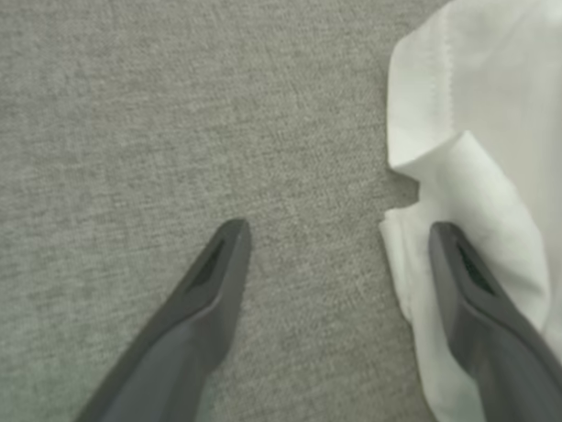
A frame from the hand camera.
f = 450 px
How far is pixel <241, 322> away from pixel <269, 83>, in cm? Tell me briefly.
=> The segment joining pixel <241, 322> and pixel <269, 83> has a length of 6.5 centimetres.
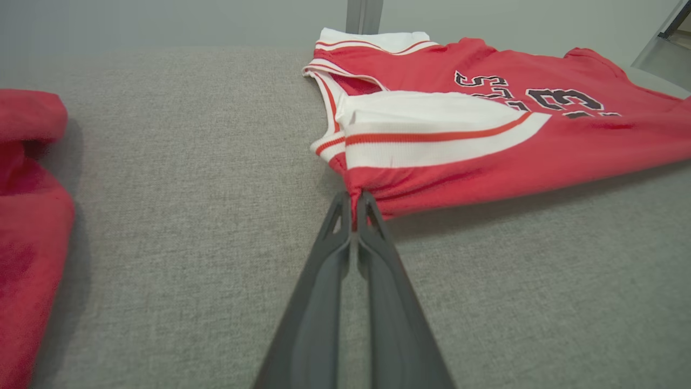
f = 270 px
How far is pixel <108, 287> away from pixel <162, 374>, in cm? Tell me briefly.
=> The segment joining pixel <108, 287> and pixel <162, 374> has a length of 4.7 centimetres.
